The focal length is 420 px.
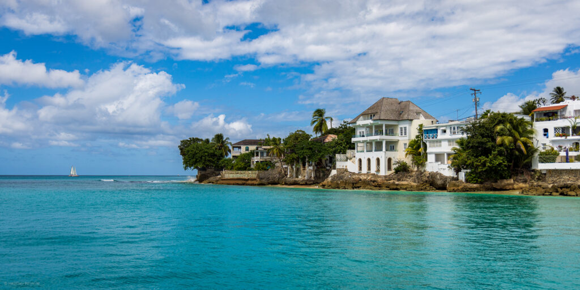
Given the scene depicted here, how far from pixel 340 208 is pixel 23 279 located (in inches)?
951

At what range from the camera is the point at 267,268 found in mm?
13953

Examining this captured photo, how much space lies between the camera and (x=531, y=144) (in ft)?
169

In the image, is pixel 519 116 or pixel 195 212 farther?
pixel 519 116

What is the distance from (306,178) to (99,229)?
2192 inches

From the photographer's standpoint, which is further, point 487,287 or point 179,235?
point 179,235

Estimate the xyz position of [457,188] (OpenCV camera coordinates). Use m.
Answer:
(22.04, 5.71, 54.69)

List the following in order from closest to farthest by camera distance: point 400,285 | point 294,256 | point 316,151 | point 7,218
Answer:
1. point 400,285
2. point 294,256
3. point 7,218
4. point 316,151

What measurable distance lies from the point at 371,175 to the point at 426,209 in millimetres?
33046

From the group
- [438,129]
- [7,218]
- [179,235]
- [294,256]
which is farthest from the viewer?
[438,129]

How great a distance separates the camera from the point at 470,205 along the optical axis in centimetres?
3531

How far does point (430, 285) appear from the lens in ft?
39.2

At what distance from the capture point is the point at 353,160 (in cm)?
7031

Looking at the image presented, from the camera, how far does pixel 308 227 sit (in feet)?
73.3

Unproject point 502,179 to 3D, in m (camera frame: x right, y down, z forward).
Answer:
(26.92, 4.41, 52.56)

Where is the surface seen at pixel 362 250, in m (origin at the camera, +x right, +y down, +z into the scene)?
(2.85, 4.16, 16.38)

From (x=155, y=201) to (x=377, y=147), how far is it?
39776mm

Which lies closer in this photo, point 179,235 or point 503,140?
point 179,235

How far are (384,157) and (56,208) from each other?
45970mm

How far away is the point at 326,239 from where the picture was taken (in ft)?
61.5

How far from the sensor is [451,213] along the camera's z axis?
2952 cm

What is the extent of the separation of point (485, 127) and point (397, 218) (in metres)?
31.8

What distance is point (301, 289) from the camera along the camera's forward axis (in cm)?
1173
